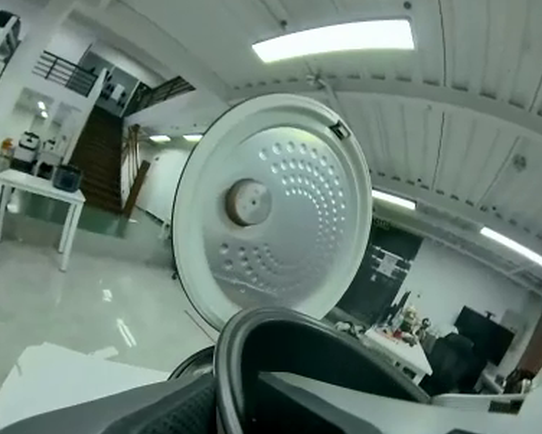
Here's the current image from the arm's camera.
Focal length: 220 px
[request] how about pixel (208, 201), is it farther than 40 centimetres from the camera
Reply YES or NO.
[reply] NO
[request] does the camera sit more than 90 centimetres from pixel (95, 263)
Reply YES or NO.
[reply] YES
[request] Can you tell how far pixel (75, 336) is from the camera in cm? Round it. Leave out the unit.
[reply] 91
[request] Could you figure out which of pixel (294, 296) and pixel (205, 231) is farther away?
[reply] pixel (294, 296)
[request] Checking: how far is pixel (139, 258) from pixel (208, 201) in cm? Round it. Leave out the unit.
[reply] 316
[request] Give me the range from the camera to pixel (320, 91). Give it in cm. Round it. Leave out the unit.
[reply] 216
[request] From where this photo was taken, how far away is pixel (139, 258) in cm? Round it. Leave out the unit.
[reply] 270
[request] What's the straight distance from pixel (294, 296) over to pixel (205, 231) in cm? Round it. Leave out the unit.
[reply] 14
